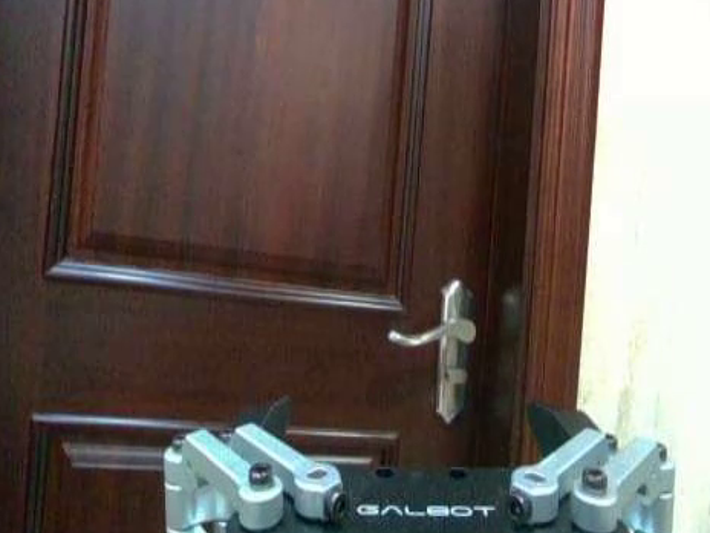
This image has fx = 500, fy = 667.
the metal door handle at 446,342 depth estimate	0.657 m.
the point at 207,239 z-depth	0.632 m.
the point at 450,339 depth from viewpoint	0.655 m.
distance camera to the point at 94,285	0.615 m.
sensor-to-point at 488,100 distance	0.672 m.
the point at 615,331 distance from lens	0.610 m.
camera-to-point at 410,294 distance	0.665 m.
